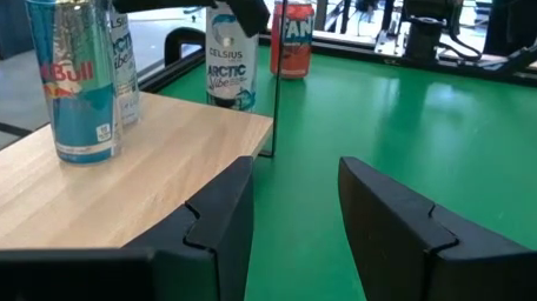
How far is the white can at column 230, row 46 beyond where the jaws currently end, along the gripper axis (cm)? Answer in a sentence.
The gripper's remaining advance to be level with the white can at column 230, row 46 is 31.1 cm.
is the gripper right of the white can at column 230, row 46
Yes
